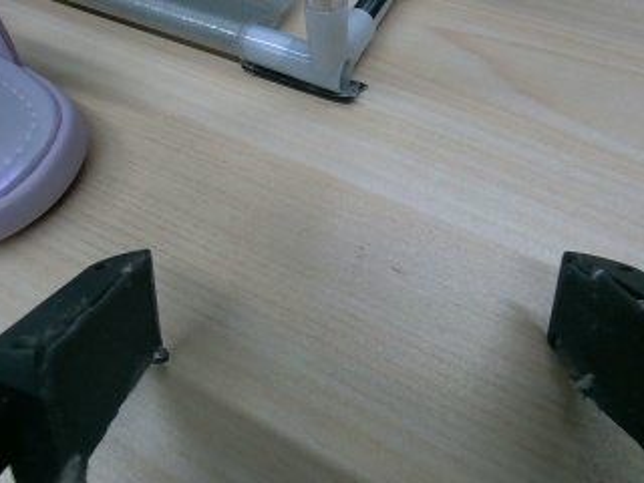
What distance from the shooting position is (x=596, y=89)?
0.134m

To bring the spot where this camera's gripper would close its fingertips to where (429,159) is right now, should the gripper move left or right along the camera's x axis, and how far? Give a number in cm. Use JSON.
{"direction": "right", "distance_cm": 2.4}

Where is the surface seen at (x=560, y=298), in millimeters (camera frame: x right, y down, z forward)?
(45, 11, 82)

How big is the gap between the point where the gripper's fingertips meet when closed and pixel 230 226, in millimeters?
33

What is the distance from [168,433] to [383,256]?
6.4 centimetres

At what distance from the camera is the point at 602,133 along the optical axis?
4.99 inches

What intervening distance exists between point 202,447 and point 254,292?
36 millimetres

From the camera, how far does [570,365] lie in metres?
0.085

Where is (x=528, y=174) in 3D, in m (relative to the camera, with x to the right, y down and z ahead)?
(0.057, -0.019, 0.121)

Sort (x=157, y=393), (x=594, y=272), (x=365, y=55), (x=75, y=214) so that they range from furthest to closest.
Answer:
(x=365, y=55) → (x=75, y=214) → (x=157, y=393) → (x=594, y=272)

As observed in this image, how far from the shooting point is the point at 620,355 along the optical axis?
0.231ft

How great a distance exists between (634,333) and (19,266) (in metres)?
0.136

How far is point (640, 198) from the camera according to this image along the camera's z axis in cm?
11.7

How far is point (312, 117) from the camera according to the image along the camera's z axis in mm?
133

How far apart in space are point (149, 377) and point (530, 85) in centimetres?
13.6

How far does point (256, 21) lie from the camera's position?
143 mm

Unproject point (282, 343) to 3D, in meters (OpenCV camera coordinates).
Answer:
(-0.009, 0.024, 0.102)

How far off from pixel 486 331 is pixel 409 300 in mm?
19

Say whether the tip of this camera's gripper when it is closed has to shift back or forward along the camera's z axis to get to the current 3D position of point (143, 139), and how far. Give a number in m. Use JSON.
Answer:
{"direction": "forward", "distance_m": 0.018}

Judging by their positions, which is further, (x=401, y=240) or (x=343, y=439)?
(x=401, y=240)

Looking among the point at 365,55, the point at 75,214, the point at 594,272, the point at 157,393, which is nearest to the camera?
the point at 594,272

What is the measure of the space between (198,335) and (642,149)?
0.131m

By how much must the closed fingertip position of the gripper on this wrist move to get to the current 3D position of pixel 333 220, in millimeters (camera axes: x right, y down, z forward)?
(-4, -12, 4)

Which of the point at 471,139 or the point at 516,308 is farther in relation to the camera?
the point at 471,139

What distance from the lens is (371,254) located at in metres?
0.112

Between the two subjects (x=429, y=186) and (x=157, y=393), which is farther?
(x=429, y=186)

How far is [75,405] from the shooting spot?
0.199 feet
